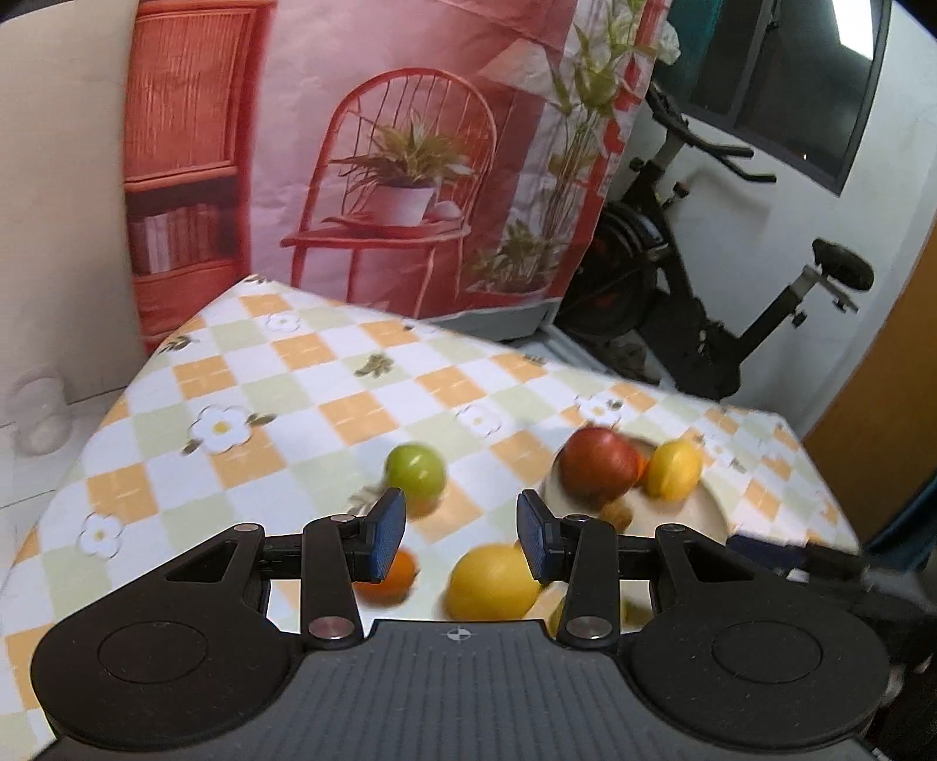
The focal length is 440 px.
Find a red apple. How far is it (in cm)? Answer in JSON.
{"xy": [600, 463], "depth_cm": 34.5}
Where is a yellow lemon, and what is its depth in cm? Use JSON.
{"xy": [674, 469], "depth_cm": 36.6}
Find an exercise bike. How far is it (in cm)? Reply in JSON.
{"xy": [613, 297], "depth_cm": 138.9}
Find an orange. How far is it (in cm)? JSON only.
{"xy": [402, 582], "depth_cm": 25.7}
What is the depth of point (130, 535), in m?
0.23
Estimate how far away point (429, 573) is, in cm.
28.9
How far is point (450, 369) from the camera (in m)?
0.48
